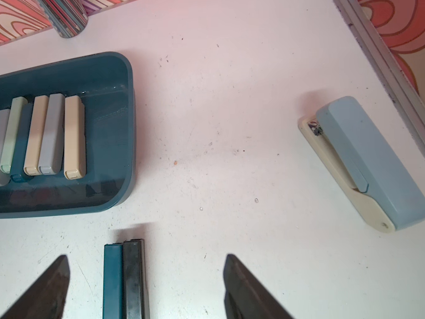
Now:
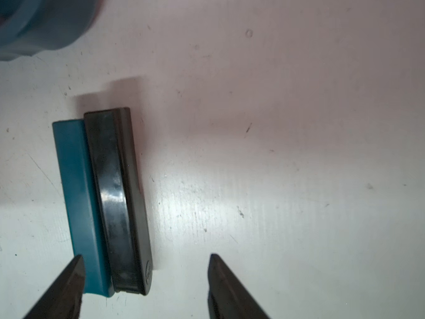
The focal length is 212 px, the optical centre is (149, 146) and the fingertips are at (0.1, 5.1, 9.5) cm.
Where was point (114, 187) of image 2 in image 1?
[135, 286]
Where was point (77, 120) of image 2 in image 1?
[118, 245]
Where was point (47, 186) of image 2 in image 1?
[85, 288]
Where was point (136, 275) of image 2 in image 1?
out of view
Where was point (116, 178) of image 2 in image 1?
[136, 280]
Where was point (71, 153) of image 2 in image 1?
[112, 263]
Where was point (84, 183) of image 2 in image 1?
[117, 283]
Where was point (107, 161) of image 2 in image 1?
[132, 269]
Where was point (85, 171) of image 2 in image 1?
[119, 276]
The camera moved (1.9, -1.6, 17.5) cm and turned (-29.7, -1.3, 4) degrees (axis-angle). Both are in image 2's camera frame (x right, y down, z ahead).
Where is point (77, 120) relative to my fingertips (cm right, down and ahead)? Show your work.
Same point in image 1: (118, 245)
Lens distortion: small
Without the rotation = (118, 245) rotated by (29.7, 1.3, -4) degrees = (128, 130)
Shift in x = 128 - 77 = 51 px
Pixels from centre = 128 - 149 = -21 px
Depth = (focal length * move right - pixels from centre * move ahead) / shift = (212 * 1.9 - (-21) * 17.5) / 51 = (402.8 - (-367.5)) / 51 = 770.3 / 51 = 15.1 cm
Right of the camera ≈ -5.1 cm
Down from the camera ≈ -1.7 cm
Offset = (right, down, depth) - fingertips = (-5.1, -1.7, 15.1) - (0.1, 5.1, 9.5) = (-5.2, -6.8, 5.6) cm
Is that point where the fingertips would close? no
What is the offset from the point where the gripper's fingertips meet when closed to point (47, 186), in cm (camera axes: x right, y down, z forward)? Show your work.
Same point in image 1: (85, 288)
Lens distortion: small
Without the rotation = (85, 288) rotated by (29.7, 1.3, -4) degrees = (105, 164)
Shift in x = 105 - 47 = 58 px
Pixels from centre = 105 - 149 = -44 px
Depth = (focal length * move right - pixels from centre * move ahead) / shift = (212 * 1.9 - (-44) * 17.5) / 58 = (402.8 - (-770)) / 58 = 1172.8 / 58 = 20.2 cm
Right of the camera ≈ -9.7 cm
Down from the camera ≈ 3.6 cm
Offset = (right, down, depth) - fingertips = (-9.7, 3.6, 20.2) - (0.1, 5.1, 9.5) = (-9.8, -1.5, 10.7) cm
Is that point where the fingertips would close? no
